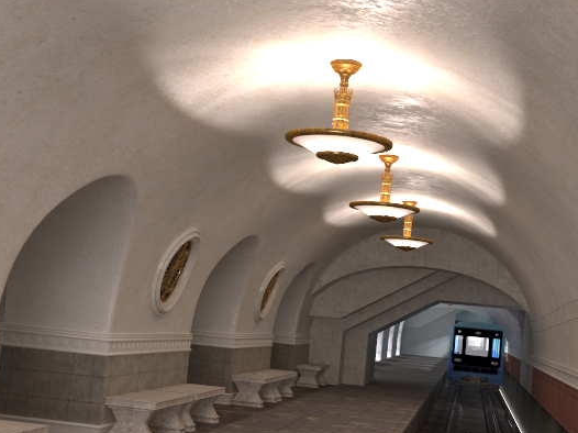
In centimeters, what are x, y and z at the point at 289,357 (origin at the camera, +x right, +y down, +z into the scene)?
(2, 332, 2284)

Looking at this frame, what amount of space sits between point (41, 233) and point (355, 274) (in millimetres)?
13526

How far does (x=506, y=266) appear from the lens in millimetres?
22229

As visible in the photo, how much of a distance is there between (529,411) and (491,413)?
6911mm

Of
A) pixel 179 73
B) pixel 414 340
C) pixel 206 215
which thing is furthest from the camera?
pixel 414 340

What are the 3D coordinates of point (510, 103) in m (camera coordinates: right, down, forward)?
(1.91, -0.97, 8.35)

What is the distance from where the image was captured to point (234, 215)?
13.9 meters

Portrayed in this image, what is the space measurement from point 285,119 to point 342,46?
258 cm

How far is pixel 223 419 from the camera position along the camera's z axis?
14539mm

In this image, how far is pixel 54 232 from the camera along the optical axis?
11.1m

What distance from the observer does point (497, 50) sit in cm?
712

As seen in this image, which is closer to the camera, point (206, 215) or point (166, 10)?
point (166, 10)

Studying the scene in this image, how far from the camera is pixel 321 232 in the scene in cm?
1938

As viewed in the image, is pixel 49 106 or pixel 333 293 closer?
pixel 49 106

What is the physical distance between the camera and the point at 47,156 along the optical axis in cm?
826

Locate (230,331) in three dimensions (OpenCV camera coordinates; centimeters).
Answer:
(-102, 201, 1705)

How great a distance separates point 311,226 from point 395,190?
1.92 metres

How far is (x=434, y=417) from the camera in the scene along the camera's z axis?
2966 cm

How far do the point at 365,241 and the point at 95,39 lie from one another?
16.6m

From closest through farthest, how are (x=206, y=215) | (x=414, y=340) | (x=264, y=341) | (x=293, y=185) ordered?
(x=206, y=215) < (x=293, y=185) < (x=264, y=341) < (x=414, y=340)

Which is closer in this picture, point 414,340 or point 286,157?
point 286,157

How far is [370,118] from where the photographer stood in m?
11.4

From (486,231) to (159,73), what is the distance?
1177cm
